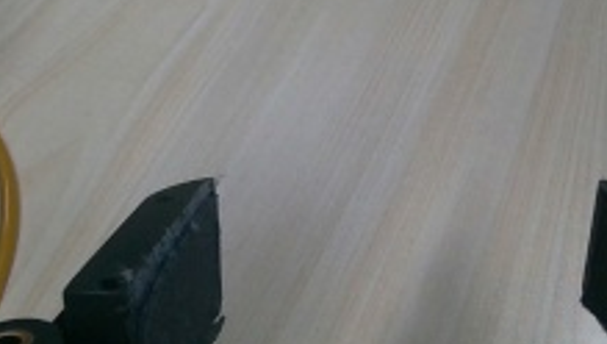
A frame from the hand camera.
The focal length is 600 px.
> Find the depth of point x=128, y=184. Give it in cm. Round it.
19
> How far does the camera sit from point x=494, y=278 (cm)? Round it.
16
> Estimate the camera's range to point x=209, y=84. Give it in cm. Round it.
21
> Looking at this photo, what's the depth of point x=212, y=298 (cm)? Round it.
10
> Along the viewing direction, how far away is point x=78, y=306 (cm)? Round it.
7
